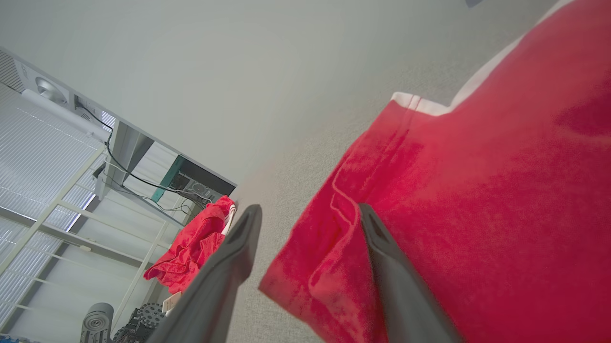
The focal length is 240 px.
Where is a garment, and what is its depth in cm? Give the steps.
Position in the image: (198, 241)
Endpoints: (162, 284), (233, 202)
Size in the image = √((233 − 162)² + (284 − 202)²) = 108 px
True size ≈ 19.7 cm
Depth = focal length × true size / size in the image = 240 × 19.7 / 108 = 43.8 cm
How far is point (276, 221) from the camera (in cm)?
28.8
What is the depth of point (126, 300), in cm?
203.1
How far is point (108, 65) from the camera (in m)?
0.665
